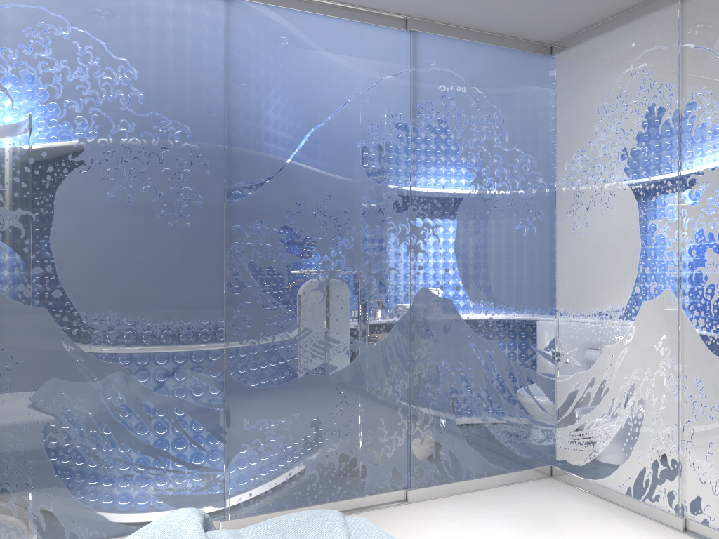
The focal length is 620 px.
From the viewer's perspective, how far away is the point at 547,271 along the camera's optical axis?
395 centimetres

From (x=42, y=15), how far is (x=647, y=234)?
3136 mm

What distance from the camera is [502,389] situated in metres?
3.80

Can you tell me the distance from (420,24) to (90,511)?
3.04 metres

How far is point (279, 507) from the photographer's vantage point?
10.6 ft

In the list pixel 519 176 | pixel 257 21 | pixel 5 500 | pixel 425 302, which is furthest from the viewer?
pixel 519 176

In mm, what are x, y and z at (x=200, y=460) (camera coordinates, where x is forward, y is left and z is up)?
(3065, 783, -942)

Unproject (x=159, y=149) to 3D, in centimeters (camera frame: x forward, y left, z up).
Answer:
(298, 96, 57)

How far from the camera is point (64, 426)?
281cm

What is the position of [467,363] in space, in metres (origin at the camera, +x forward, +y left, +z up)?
(3.69, -0.64, -0.56)

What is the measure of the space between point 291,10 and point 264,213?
107 centimetres

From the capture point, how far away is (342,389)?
11.1ft

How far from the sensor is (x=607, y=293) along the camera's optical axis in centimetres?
356

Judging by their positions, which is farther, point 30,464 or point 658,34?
point 658,34

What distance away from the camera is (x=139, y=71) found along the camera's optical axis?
2.94m

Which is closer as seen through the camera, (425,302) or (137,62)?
(137,62)

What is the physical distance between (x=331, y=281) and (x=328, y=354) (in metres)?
0.39

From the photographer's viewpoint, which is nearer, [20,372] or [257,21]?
[20,372]

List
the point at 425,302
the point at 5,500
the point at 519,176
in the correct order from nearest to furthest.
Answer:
the point at 5,500 → the point at 425,302 → the point at 519,176

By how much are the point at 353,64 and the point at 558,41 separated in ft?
4.61

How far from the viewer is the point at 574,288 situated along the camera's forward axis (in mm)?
3792

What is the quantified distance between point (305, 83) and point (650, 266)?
2064 mm

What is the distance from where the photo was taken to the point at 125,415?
2916mm
